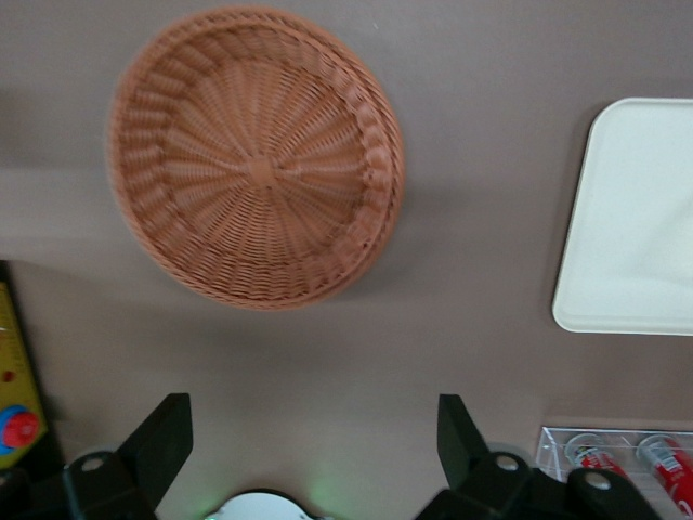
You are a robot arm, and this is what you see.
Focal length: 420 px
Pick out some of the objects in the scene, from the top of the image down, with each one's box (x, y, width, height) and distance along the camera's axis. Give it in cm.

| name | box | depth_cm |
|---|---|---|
| brown wicker basket | [109, 6, 295, 304] | 44.8 |
| white plastic tray | [553, 99, 140, 236] | 48.4 |
| yellow control box | [0, 282, 48, 187] | 52.9 |
| clear plastic container | [535, 427, 158, 93] | 58.3 |
| red soda can | [564, 433, 63, 44] | 55.3 |

